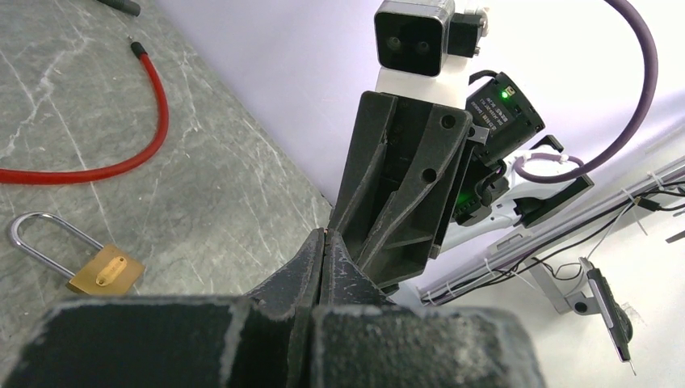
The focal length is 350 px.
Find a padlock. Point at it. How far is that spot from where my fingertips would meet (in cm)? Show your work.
Where the fingertips would meet: pixel (327, 237), depth ≈ 14.9 cm
Padlock: pixel (110, 274), depth ≈ 33.5 cm
Ahead = object depth − fingertip depth = 33.5 − 14.9 = 18.6 cm
Right of the fingertips ≈ -21.8 cm
Down from the fingertips ≈ 5.8 cm
Distance = √(ahead² + right² + down²) = √(18.6² + (-21.8)² + 5.8²) = 29.2 cm
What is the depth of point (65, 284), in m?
0.317
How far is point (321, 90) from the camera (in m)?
0.771
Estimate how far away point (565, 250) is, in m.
0.767
